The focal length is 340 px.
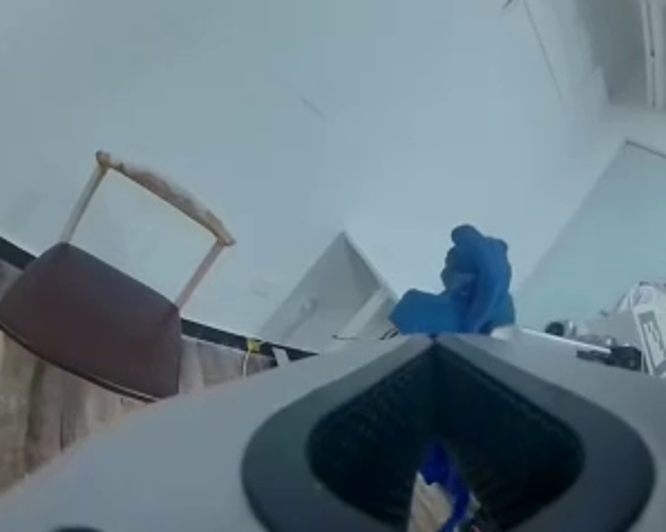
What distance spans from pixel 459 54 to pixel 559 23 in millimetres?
741

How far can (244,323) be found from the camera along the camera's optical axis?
5.273ft

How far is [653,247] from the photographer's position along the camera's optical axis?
55.73 inches

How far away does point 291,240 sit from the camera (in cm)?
142.7

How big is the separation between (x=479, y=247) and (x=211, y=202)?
3.821ft

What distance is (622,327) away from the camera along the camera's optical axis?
0.20 meters

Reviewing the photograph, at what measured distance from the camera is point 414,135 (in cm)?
131.9

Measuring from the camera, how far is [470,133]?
1409mm

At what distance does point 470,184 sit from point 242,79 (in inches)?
47.45

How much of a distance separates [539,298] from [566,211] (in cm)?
61.2

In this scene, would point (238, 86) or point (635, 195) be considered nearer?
point (238, 86)

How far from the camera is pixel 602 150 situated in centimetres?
170.1

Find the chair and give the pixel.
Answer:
[101,314]

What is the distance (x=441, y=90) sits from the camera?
4.026 ft

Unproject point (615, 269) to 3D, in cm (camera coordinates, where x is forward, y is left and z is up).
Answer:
(156.4, -162.7, -11.0)

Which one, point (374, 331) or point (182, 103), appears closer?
point (182, 103)

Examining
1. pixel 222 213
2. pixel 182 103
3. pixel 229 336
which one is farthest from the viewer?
pixel 229 336

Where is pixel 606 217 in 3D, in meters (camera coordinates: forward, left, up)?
(1.645, -1.683, 0.220)
